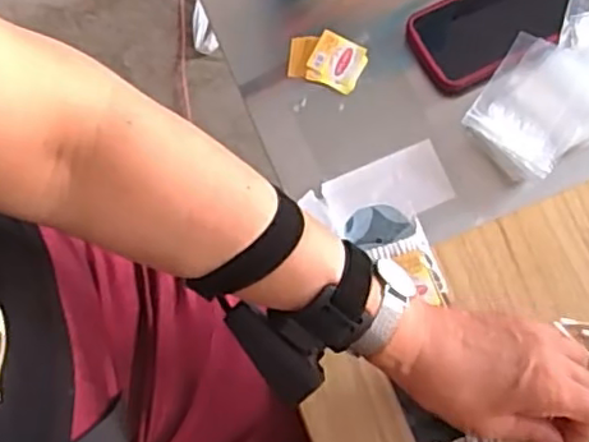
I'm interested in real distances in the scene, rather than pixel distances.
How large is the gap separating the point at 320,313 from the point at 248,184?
0.08 metres

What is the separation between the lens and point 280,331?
446 mm

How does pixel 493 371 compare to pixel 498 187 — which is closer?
pixel 493 371

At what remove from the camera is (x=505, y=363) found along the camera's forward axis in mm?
431

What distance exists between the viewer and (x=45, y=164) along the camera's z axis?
1.187 ft

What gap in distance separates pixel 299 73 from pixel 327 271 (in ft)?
0.98

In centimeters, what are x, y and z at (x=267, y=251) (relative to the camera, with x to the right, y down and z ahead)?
(-1.4, 1.6, 40.6)

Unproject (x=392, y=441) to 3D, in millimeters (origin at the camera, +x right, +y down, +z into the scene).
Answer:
(69, 153, 515)

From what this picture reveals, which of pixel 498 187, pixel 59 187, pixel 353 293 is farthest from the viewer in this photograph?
pixel 498 187

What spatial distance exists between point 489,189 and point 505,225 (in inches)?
3.44

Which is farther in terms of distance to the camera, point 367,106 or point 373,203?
point 367,106

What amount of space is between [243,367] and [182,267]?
5.33 inches

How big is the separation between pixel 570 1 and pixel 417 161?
20.6 centimetres

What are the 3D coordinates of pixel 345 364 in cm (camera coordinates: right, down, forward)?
(3.6, 10.0, 51.6)

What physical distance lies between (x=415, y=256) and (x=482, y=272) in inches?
2.07

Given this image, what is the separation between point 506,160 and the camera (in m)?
0.61

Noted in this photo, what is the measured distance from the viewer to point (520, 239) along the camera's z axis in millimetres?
548

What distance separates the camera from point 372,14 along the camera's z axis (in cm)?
74.1

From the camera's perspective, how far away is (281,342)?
1.474ft

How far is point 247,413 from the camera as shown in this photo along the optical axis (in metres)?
0.52

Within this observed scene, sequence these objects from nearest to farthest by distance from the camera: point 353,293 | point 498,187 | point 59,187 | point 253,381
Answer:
point 59,187 → point 353,293 → point 253,381 → point 498,187

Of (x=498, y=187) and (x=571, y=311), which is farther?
(x=498, y=187)

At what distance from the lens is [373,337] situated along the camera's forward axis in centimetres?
42.5
